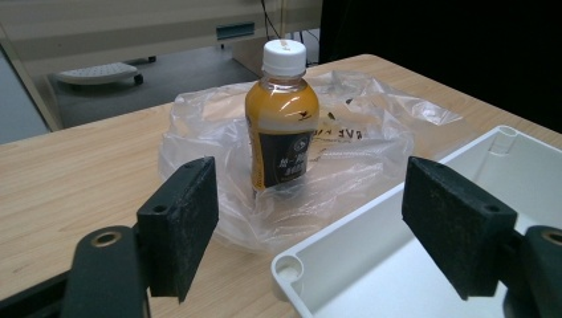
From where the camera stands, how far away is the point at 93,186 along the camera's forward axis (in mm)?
314

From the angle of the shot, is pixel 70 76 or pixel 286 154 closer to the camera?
pixel 286 154

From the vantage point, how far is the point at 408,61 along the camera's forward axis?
145.5cm

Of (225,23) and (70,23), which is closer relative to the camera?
(70,23)

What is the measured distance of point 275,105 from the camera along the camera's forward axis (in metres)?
0.204

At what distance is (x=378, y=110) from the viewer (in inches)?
14.33

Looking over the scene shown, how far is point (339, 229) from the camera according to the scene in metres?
0.192

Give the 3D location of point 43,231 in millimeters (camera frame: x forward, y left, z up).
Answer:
(267, 223, -67)

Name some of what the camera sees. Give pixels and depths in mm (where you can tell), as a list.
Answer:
- bag (371, 141)
- bottle (282, 119): 207 mm

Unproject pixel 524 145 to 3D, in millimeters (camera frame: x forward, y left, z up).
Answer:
(288, -245, 14)

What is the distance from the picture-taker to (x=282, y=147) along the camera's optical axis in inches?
8.74

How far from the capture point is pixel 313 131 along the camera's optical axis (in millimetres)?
228

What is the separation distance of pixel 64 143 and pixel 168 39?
3.635 ft

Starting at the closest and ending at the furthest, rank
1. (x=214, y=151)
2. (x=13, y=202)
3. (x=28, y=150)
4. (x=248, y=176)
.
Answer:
(x=214, y=151), (x=248, y=176), (x=13, y=202), (x=28, y=150)

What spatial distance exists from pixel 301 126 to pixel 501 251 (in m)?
0.156

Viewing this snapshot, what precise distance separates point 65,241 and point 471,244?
0.313 m

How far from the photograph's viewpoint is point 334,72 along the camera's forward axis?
1.174ft

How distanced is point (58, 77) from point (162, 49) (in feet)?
2.487
